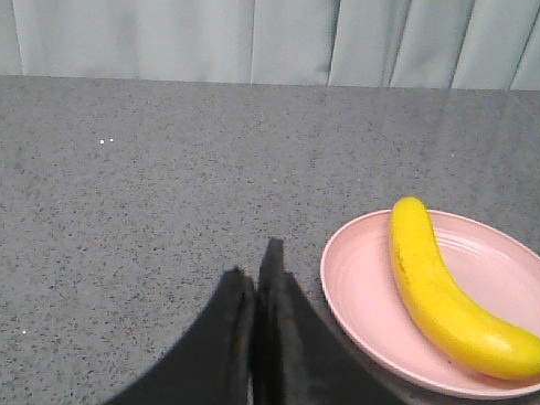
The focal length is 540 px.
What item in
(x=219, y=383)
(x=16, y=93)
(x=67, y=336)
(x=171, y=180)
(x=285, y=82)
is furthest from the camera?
(x=285, y=82)

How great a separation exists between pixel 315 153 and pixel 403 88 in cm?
25.1

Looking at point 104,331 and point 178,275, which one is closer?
point 104,331

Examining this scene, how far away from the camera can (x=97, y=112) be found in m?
0.671

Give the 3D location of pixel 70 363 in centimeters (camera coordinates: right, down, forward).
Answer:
(-13.7, 11.0, 37.5)

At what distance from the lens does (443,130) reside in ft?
2.289

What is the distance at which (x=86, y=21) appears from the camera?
27.59 inches

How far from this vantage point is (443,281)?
0.405 m

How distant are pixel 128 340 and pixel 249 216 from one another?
0.173 m

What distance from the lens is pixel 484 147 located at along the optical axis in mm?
667

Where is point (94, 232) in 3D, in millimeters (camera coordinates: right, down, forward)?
(-157, 27, 486)

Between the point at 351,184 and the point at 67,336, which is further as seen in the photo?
the point at 351,184

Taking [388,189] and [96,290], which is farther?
[388,189]

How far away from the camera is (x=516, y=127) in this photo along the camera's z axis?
0.718 meters

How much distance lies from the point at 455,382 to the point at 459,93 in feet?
1.728

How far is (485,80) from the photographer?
0.811 m

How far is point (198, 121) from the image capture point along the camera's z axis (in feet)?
2.195

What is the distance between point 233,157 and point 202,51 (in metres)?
0.212

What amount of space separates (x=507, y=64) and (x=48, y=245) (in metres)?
0.677

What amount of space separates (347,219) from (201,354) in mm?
453

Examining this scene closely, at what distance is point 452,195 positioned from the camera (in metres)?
0.576

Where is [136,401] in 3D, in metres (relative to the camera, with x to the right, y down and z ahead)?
(-0.017, 0.025, 0.069)

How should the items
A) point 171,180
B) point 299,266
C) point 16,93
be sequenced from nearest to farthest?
point 299,266, point 171,180, point 16,93
